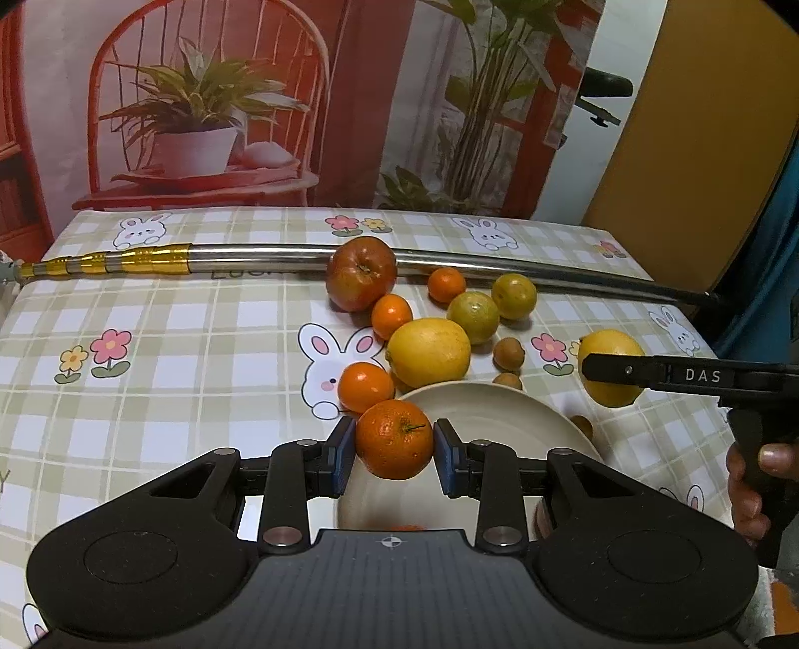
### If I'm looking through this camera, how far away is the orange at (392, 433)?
141 millimeters

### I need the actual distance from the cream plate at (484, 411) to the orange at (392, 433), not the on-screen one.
145 millimeters

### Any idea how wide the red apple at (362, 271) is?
65 millimeters

